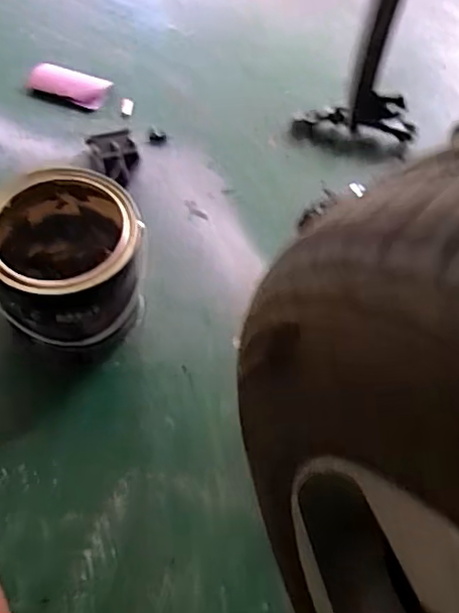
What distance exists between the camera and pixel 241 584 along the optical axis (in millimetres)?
621

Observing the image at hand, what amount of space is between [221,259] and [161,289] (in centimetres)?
9.4

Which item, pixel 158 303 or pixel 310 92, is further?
pixel 310 92

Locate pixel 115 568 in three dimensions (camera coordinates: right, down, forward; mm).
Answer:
(-109, 249, 621)

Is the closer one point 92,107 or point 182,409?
point 182,409

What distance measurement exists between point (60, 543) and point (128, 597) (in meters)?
0.083

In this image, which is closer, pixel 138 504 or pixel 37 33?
pixel 138 504

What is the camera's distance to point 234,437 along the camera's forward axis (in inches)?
28.26

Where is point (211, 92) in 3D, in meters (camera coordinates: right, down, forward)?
(-0.028, -0.339, 1.003)

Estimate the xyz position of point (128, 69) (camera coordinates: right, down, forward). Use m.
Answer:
(-0.163, -0.381, 1.013)

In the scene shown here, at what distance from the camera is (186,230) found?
0.862m

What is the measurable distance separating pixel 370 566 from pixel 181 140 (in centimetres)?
72.0

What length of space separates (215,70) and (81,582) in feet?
2.542

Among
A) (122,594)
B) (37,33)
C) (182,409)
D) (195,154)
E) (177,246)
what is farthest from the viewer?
(37,33)

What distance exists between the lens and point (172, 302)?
2.626ft

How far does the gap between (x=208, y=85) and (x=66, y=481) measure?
0.650 metres

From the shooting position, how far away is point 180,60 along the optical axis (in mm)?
1038

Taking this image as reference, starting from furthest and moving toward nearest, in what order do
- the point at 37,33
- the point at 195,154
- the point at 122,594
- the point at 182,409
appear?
the point at 37,33 → the point at 195,154 → the point at 182,409 → the point at 122,594

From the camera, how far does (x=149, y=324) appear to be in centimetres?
77.5

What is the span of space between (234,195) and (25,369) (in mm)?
367

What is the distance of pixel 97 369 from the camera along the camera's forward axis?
28.98 inches

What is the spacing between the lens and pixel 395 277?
178 millimetres

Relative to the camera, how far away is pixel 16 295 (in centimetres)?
60.7
